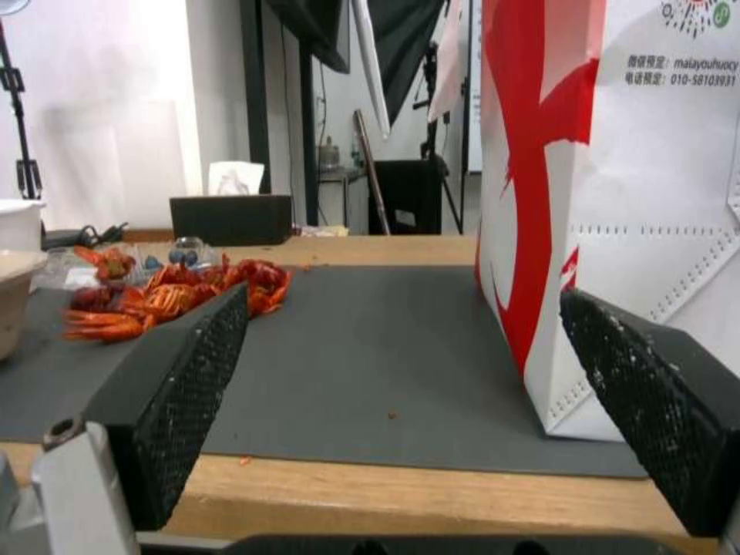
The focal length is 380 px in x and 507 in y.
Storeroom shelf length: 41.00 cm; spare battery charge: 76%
Query: I'm trying to tell which is farther from the camera, the bag at (x=617, y=193) or the spot at pixel (x=230, y=449).
Result: the spot at pixel (x=230, y=449)
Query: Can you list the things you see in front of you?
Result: I see a pile of red crayfish, a white and red paper bag, clear plastic packaging with round blue items, a dark tissue box, pale bowls at the left edge and a grey mat on a wooden table.
Query: What's the depth to the point at (x=177, y=297)?
Result: about 40.1 cm
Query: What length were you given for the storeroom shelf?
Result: 41.00 cm
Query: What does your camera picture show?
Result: It shows my open gripper facing a table with a pile of red crayfish on the left and a large white and red bag on the right.
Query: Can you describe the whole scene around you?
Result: My two black gripper fingers reach over a wooden table covered by a dark grey mat. A heap of red crayfish lies on the left beside clear plastic packaging, and a tall white paper bag with red markings stands on the right. Behind the table there is a dark tissue box, with stands and other equipment in a white-walled room.
